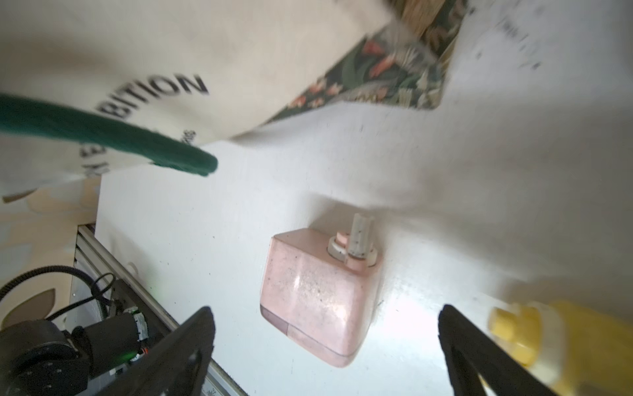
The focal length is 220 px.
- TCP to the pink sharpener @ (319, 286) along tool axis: 0.04 meters
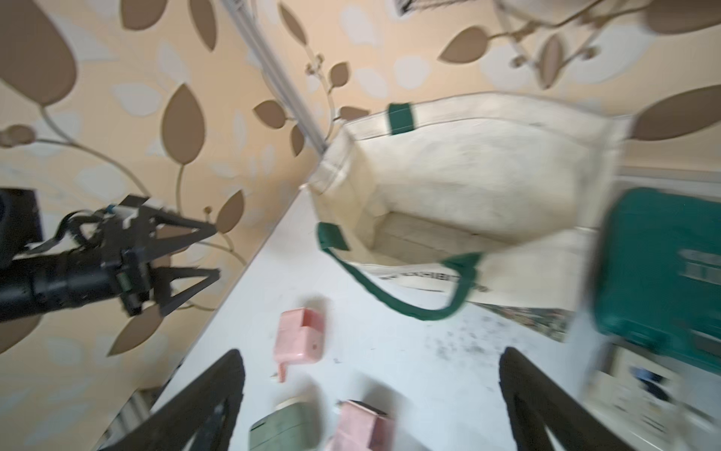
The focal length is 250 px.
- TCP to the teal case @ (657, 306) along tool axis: 0.14 meters
